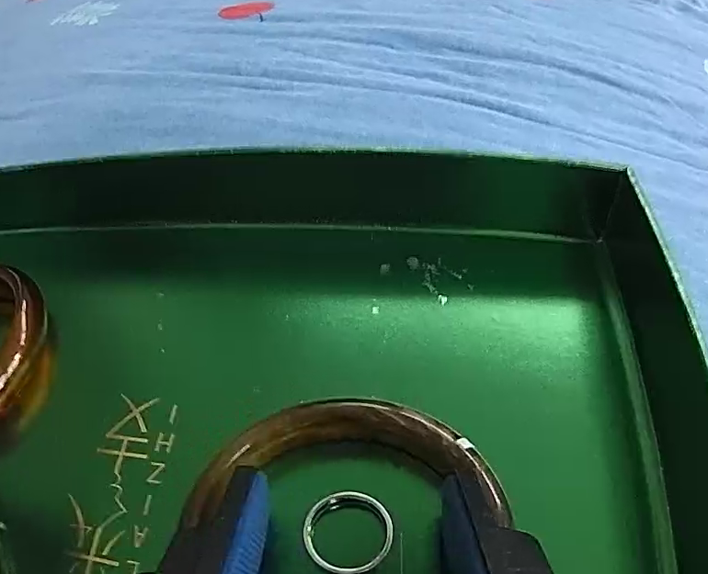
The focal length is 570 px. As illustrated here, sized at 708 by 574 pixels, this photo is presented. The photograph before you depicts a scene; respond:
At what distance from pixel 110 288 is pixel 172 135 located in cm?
10.5

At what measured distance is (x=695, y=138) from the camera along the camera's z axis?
0.27 m

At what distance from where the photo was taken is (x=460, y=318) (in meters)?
0.17

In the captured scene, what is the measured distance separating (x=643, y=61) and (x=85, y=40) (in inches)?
16.39

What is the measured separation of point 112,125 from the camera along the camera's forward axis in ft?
0.90

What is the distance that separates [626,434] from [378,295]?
86mm

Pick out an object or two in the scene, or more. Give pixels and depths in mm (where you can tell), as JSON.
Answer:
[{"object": "thin brown bangle", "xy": [342, 421]}, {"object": "thick amber bangle", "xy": [20, 342]}, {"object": "green tray", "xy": [645, 297], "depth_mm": 152}]

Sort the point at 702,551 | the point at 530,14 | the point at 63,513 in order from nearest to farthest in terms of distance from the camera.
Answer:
the point at 702,551, the point at 63,513, the point at 530,14

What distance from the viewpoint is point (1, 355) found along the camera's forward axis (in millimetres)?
150

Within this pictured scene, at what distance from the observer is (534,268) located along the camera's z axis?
18.3cm

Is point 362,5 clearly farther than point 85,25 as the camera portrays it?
No

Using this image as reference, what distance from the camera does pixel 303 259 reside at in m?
0.19

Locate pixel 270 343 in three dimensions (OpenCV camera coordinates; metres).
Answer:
(-0.025, 0.016, 0.166)

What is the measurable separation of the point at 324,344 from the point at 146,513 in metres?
0.07

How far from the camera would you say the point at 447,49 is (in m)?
0.33

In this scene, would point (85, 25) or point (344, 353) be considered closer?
point (344, 353)

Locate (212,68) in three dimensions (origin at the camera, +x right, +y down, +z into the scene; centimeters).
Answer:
(-8.4, -13.2, 31.4)

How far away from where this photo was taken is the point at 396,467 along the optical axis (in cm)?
13.4
